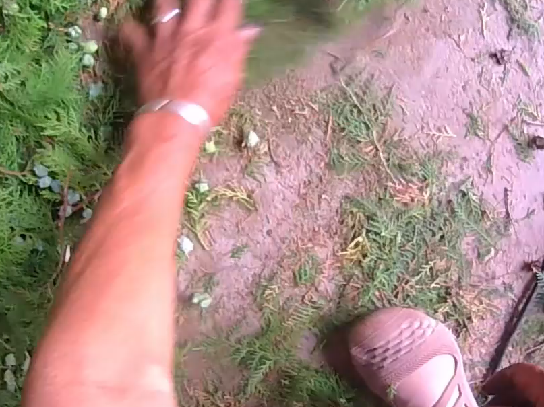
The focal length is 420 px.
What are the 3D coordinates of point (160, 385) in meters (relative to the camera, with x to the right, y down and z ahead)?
(-0.059, 0.093, 0.195)

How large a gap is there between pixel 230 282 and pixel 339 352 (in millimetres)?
133

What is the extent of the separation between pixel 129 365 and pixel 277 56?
287 millimetres

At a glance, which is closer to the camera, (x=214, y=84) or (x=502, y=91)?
(x=214, y=84)

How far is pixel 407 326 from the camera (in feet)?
1.193

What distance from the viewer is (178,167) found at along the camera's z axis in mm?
281

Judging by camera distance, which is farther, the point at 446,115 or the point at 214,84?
the point at 446,115

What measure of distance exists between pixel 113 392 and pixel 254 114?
10.72 inches

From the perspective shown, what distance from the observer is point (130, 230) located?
224 millimetres

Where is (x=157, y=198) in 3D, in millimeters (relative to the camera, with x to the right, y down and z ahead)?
(-72, -4, 254)

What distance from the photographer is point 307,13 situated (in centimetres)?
35.0

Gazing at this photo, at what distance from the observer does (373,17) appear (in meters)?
0.346

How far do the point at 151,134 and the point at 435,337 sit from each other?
0.312 meters

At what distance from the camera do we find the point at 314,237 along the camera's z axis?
38.9cm

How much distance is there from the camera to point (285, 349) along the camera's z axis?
404 mm

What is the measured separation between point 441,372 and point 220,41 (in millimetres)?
364

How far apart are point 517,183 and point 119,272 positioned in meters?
0.371

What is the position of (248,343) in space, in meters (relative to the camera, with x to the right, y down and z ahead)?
(-0.025, 0.142, 0.405)

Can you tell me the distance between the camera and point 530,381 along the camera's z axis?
228mm

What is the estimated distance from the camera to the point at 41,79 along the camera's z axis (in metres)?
0.338
